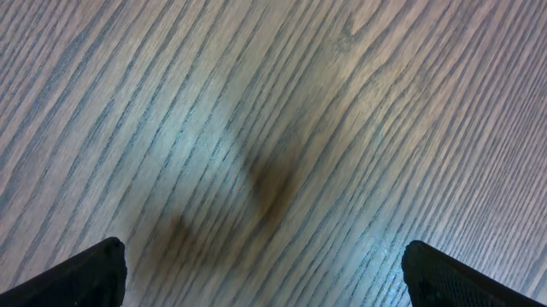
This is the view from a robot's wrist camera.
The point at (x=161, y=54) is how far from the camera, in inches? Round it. ~6 in
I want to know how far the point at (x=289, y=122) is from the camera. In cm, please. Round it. ~15 cm
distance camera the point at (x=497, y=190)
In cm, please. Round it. ~16 cm
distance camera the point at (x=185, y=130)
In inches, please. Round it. ~6 in
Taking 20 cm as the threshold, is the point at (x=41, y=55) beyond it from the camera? no
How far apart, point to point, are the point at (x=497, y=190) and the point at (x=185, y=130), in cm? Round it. ~18 cm
